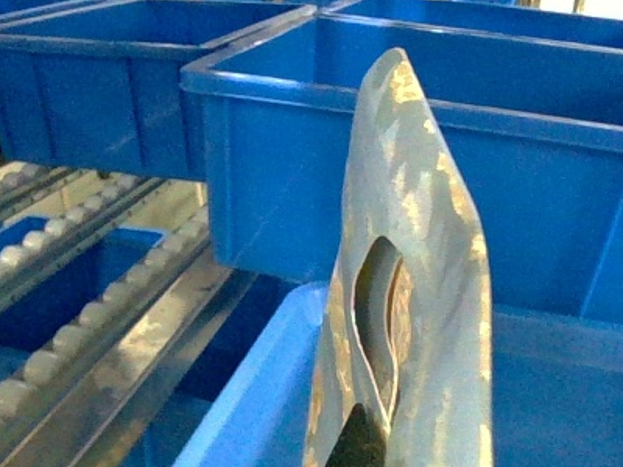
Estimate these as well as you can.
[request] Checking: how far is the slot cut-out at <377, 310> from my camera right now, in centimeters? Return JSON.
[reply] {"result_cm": 10.2}
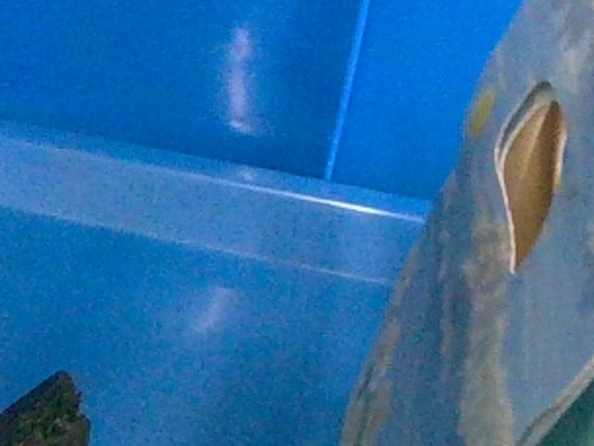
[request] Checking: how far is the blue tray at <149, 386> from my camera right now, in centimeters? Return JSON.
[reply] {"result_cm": 26.9}
